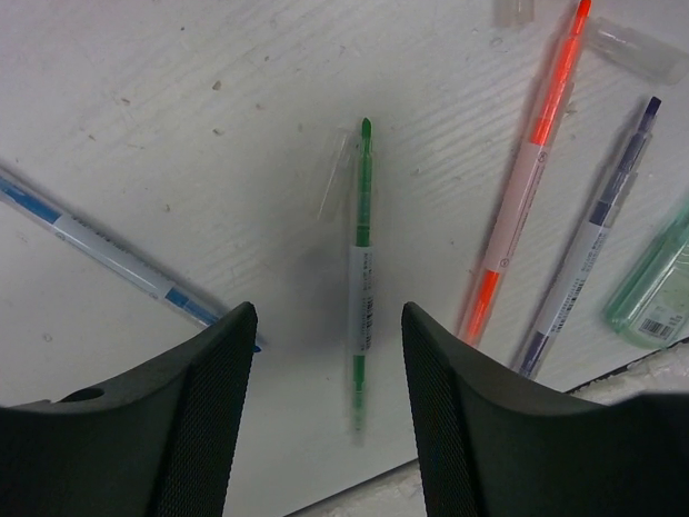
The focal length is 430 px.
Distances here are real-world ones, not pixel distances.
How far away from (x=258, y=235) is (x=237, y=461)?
0.121m

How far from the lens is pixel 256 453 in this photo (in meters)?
0.212

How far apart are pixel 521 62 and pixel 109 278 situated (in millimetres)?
176

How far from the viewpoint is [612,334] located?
181 mm

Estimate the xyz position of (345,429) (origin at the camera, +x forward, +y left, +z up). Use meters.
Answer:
(0.204, 0.000, -0.081)

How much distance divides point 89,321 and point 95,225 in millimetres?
45

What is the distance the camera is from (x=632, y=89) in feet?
0.476

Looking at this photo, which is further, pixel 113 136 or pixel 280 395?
pixel 280 395

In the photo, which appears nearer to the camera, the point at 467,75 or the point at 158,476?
the point at 158,476

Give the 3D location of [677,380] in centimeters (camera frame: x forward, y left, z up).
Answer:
(18.4, -14.4, -5.3)

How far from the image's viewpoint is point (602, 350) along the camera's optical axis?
0.184 metres

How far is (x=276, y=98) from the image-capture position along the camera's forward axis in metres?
0.150

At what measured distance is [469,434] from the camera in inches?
2.82

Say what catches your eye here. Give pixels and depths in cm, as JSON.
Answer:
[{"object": "grey-purple pen", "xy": [590, 257], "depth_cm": 16.2}, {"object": "orange pen", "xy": [529, 190], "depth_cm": 15.4}, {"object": "blue pen", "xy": [96, 251], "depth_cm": 17.2}, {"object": "thin green pen", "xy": [362, 268], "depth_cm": 17.2}, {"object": "green capsule", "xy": [657, 290], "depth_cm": 16.1}]

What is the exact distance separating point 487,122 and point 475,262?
53 millimetres

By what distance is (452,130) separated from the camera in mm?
152

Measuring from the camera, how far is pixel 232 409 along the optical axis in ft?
0.395

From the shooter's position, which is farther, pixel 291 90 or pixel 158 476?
pixel 291 90
